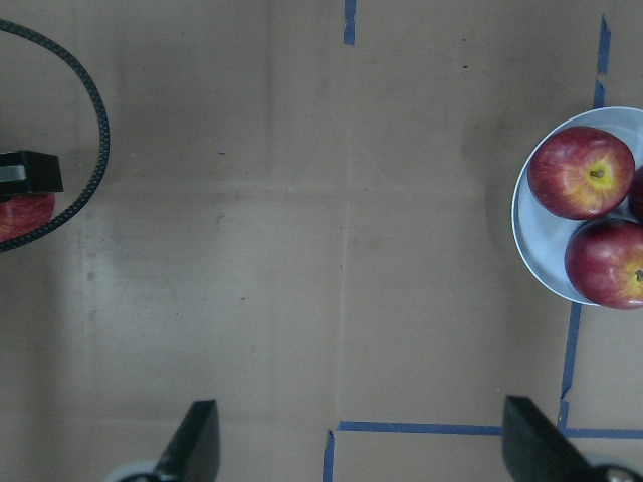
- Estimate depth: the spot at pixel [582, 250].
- 16.1 in
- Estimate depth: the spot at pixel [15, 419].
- 18.4 in
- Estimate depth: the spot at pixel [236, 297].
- 17.8 in
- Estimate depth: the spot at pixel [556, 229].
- 17.3 in
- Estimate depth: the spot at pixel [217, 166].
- 17.2 in
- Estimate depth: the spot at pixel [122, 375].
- 18.2 in
